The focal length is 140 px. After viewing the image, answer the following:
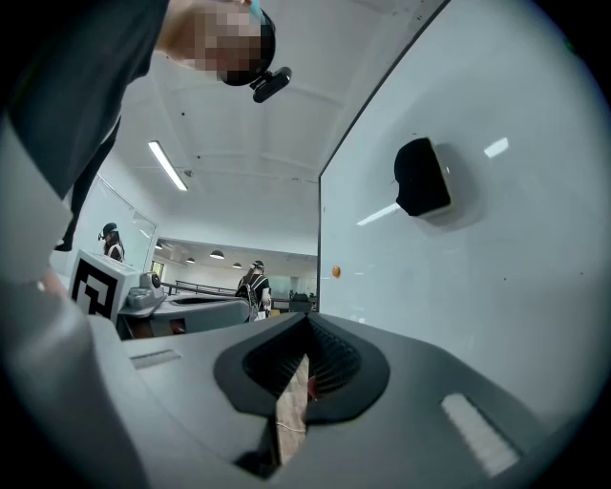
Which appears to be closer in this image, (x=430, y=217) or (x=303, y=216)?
(x=430, y=217)

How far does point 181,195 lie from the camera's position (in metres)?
3.50

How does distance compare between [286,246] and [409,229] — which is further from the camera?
[286,246]

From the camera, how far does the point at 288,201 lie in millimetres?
4255

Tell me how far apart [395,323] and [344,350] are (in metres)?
0.18

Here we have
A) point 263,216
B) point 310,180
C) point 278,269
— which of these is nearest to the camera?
point 310,180

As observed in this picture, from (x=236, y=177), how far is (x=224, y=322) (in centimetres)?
392.6

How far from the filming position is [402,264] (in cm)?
19.4

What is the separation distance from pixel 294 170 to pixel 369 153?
10.479ft

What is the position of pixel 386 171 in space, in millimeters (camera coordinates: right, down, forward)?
(157, -137, 247)

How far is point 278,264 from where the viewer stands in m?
5.19

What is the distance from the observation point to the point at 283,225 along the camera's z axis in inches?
166.26

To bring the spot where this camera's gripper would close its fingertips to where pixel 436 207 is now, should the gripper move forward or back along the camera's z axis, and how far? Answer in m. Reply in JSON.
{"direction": "forward", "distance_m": 0.026}

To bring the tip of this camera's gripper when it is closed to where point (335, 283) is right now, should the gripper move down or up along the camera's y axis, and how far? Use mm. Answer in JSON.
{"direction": "down", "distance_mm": 61}

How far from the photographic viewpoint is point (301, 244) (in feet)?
14.33

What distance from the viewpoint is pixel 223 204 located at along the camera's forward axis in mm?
3834

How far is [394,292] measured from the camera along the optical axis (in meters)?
0.20

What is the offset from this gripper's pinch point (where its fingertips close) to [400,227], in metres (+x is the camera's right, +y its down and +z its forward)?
(0.158, -0.074, 0.100)

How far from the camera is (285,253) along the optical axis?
4.34m

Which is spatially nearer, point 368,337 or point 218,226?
point 368,337

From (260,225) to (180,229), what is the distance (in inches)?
98.76

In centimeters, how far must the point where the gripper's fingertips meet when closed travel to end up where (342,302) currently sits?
25.8

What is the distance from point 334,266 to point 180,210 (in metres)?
5.14

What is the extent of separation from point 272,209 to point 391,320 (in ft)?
13.94

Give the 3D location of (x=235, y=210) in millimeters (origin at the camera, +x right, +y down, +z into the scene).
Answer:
(-2091, -879, 3910)

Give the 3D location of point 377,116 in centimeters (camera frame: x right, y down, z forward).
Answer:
(17.7, -31.0, 27.2)

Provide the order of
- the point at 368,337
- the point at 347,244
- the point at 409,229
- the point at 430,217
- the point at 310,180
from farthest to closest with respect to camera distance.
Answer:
the point at 310,180
the point at 347,244
the point at 409,229
the point at 430,217
the point at 368,337
